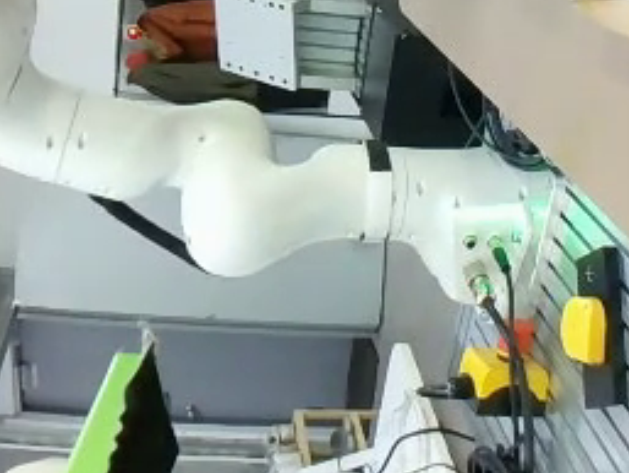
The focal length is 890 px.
Compute the depth of the spot at x=267, y=329 in camera coordinates. (in cm) Round it.
Its depth is about 493 centimetres.
So how far is the spot at x=441, y=471 from the spot at x=18, y=258, in cm? Round it.
roughly 400 centimetres
Would you say the spot at x=18, y=258 is behind the spot at x=133, y=388, depth-wise, from the camera's view? (Y/N)
Y
What distance is the spot at x=241, y=148 from the camera at, in cm? Round it.
It's roughly 97 centimetres from the lens.
Tell me the distance from the camera to the spot at x=495, y=334. (in cm) Round it.
It's 99 centimetres away.
If you stretched a string from the spot at x=495, y=334 straight to the spot at x=241, y=148, how long would it be, in cm? Round it.
approx 35 centimetres
Of the spot at x=441, y=471 and the spot at x=566, y=317, which lies nearer to the camera?
The spot at x=566, y=317 is closer to the camera.
